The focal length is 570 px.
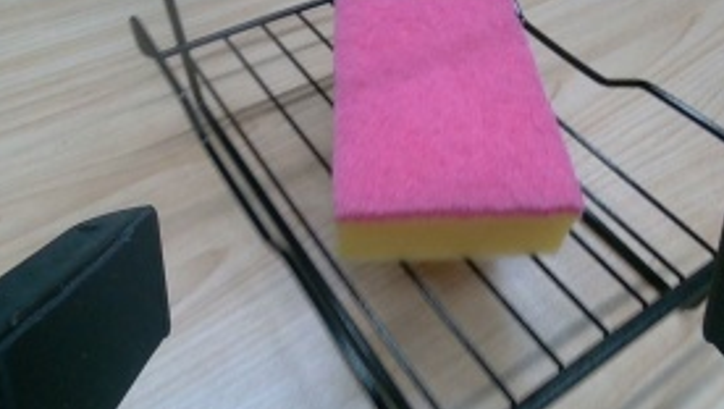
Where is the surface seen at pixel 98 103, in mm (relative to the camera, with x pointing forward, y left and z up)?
(270, 123, 47)

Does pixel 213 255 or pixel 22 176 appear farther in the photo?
pixel 22 176

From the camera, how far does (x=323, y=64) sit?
0.288 metres

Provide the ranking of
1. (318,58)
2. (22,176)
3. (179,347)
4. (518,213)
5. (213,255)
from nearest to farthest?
(518,213) → (179,347) → (213,255) → (22,176) → (318,58)

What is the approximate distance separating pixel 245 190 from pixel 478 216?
11.6 centimetres

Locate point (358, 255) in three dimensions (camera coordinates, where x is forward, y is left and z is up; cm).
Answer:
(16.6, 0.1, -1.5)

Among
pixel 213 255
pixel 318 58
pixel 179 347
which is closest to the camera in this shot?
pixel 179 347

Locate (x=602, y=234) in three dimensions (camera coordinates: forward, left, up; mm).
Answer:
(222, -95, -12)

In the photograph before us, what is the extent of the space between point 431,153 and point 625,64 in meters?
0.184

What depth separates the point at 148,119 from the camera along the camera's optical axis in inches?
10.36

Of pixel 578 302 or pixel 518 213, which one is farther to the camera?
pixel 578 302

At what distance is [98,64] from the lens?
288mm

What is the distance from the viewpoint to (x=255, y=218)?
22.6 cm

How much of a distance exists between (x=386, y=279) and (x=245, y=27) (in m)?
0.127

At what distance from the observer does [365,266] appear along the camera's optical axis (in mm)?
214

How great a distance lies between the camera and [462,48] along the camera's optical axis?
0.193m

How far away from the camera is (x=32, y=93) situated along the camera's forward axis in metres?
0.274

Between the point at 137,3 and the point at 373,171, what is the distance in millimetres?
232

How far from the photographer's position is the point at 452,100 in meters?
0.177

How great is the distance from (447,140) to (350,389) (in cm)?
8.6

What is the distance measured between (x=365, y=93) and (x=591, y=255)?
0.110 metres

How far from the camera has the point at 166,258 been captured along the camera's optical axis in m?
0.217
